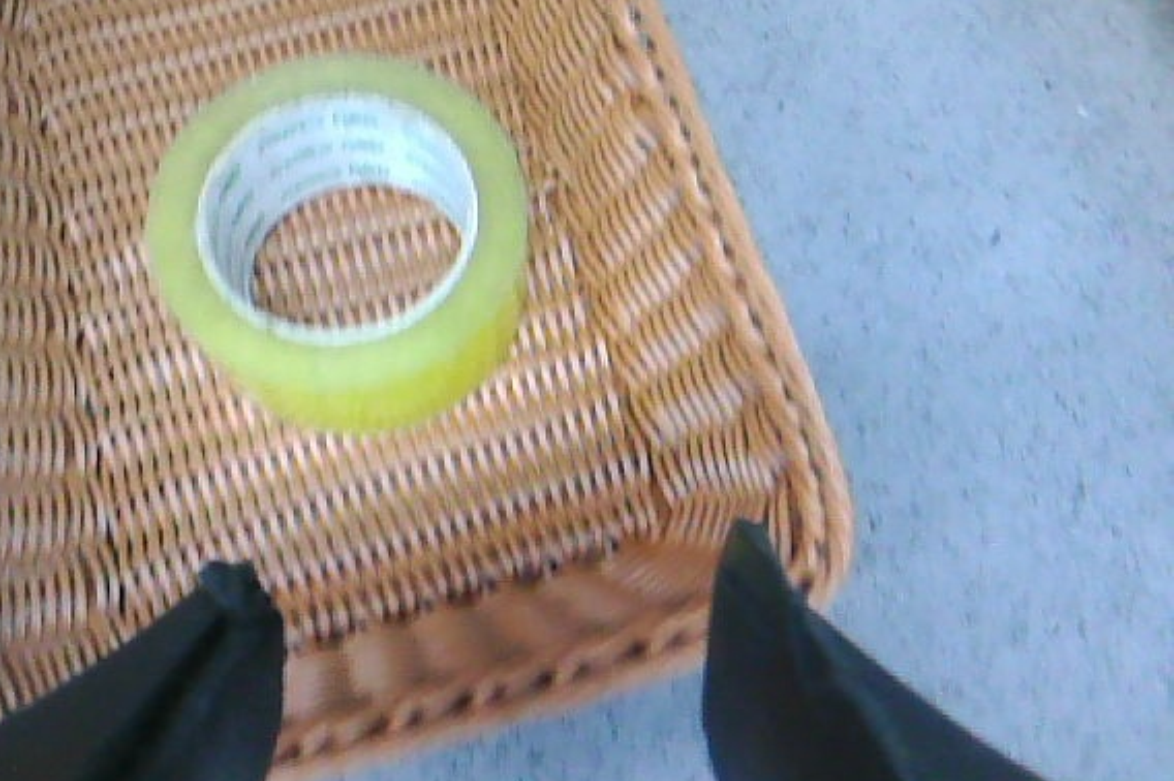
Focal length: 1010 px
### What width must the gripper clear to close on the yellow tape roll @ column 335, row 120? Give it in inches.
4.4 in

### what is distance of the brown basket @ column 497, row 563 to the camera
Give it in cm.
31.5 cm

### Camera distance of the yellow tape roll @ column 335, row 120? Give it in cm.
31.9 cm

